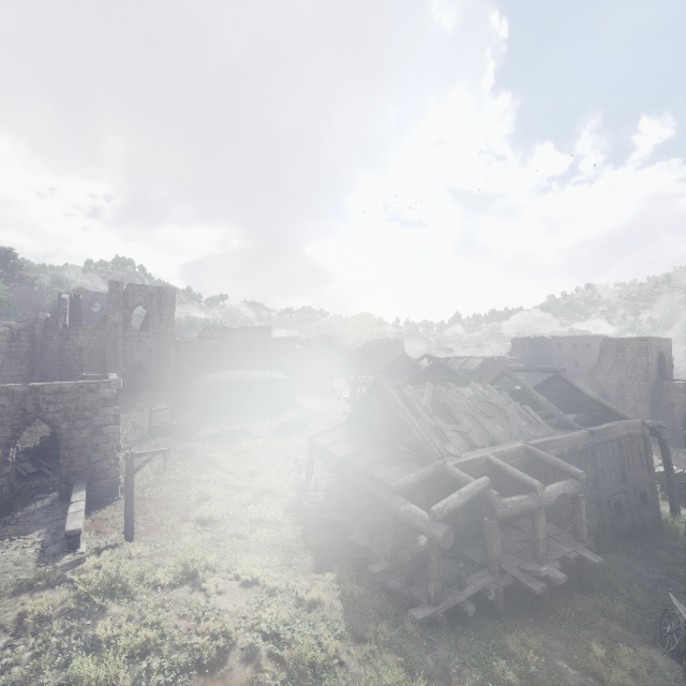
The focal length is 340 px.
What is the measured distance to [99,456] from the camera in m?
16.0

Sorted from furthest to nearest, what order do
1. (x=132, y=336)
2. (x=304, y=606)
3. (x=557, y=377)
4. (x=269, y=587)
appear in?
1. (x=132, y=336)
2. (x=557, y=377)
3. (x=269, y=587)
4. (x=304, y=606)

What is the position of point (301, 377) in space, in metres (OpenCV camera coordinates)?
(-5.39, 4.55, 44.81)

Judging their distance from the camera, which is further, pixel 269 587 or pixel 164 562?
pixel 164 562

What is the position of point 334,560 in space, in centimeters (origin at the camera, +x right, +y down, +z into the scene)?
(-31, 841, 1329)

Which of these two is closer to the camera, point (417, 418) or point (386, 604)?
point (386, 604)

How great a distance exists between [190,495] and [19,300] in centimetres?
5217

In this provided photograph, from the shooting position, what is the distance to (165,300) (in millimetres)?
36094

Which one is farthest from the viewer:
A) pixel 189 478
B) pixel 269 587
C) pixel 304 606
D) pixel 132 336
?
pixel 132 336

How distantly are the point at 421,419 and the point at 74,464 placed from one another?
52.2ft

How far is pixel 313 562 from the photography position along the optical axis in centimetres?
1314

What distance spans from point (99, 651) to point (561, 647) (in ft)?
39.5

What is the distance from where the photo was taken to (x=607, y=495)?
17.3m

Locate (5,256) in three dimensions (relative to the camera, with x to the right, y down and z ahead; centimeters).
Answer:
(-6646, -1701, 6762)

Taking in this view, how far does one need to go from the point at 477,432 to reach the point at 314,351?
57.9 meters

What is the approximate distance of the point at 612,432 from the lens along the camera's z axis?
59.1 feet

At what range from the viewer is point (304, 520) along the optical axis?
1603cm

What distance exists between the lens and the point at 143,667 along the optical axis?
25.3 feet

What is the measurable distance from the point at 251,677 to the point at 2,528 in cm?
1141

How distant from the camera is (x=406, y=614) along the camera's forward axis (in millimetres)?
10344

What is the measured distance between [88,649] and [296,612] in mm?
4995

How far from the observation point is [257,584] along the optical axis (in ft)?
36.2

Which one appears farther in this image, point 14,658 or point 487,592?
point 487,592
